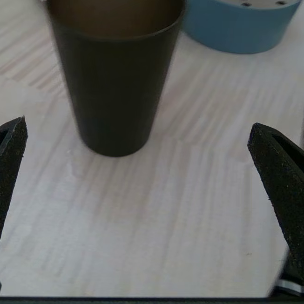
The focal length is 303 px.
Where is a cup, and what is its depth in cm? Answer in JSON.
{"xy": [113, 61], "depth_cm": 16.5}
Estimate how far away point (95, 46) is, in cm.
16.0
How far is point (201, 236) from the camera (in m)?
0.211
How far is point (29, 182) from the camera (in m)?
0.240
